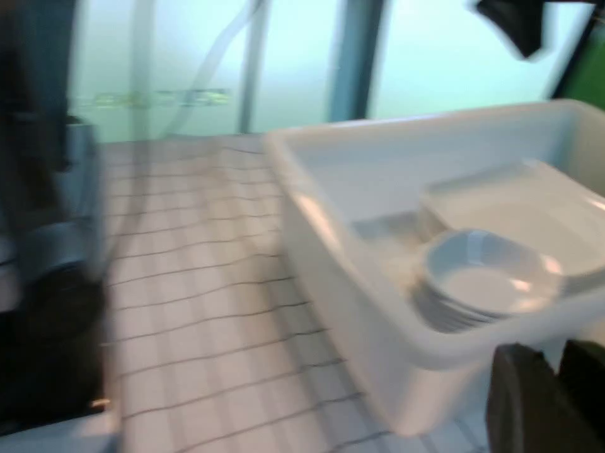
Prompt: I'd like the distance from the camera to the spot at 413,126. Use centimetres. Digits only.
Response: 70.6

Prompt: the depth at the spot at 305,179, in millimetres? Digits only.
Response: 557

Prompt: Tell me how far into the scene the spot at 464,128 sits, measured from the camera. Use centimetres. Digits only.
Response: 73.3

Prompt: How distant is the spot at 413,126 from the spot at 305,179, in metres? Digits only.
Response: 0.216

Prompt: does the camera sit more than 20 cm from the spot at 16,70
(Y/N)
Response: Y

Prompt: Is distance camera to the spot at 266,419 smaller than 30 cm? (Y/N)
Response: N

